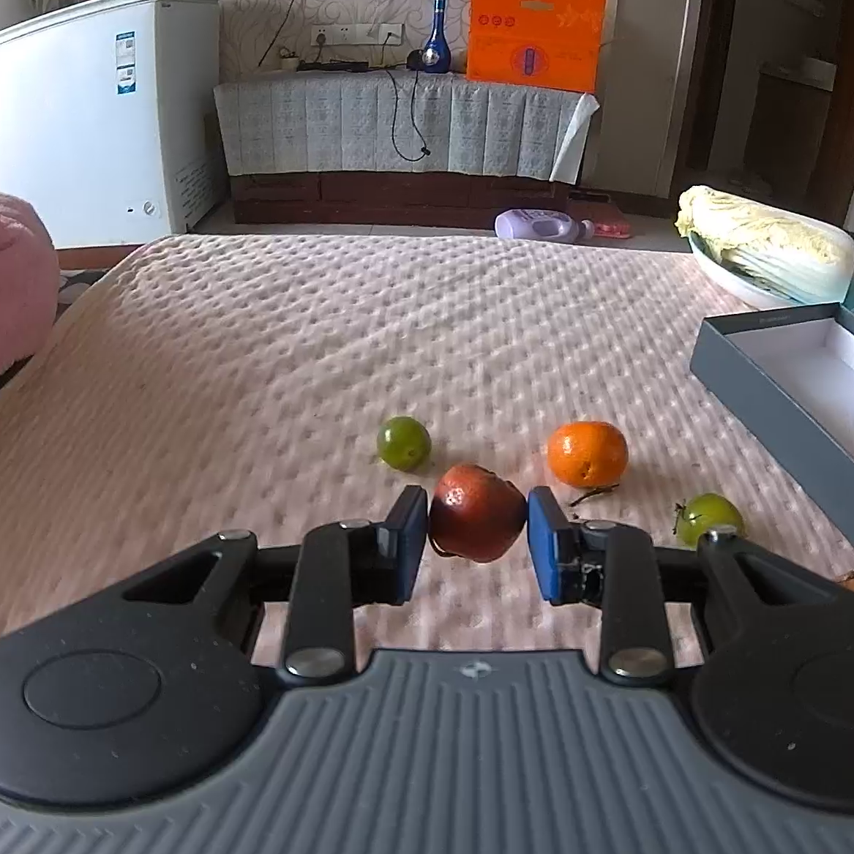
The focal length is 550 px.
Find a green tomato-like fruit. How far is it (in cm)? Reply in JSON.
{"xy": [404, 443], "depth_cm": 26.7}
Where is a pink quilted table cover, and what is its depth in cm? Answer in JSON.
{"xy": [221, 383], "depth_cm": 31.7}
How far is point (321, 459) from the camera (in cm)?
27.6
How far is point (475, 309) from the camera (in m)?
0.418
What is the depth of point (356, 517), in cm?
24.8
